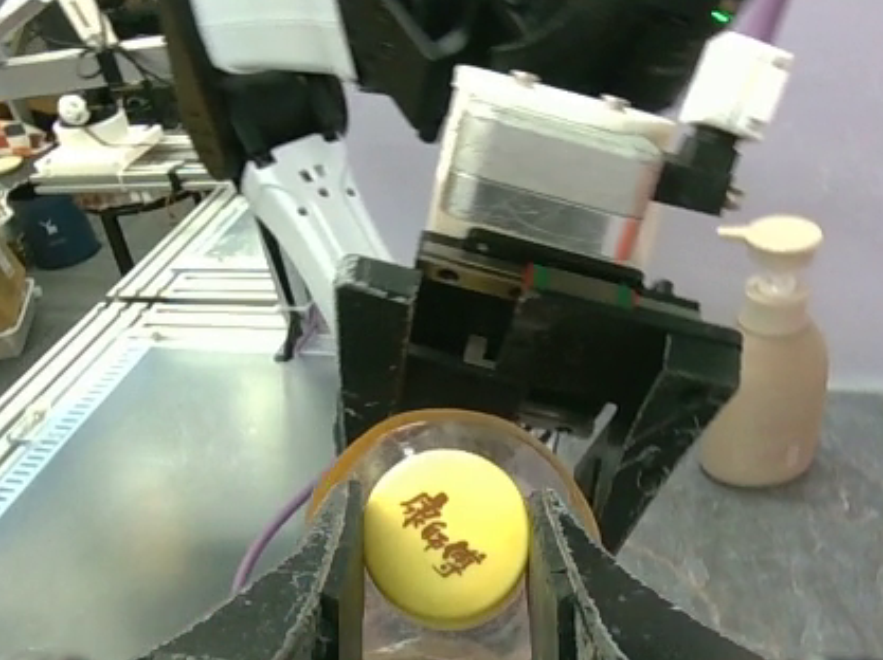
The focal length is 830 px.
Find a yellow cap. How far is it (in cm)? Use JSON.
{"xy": [445, 521], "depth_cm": 13.7}
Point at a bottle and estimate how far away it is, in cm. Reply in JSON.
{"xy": [759, 445], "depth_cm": 61.1}
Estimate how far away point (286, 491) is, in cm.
70.3
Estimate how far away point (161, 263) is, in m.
1.074
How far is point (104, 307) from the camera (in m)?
1.002
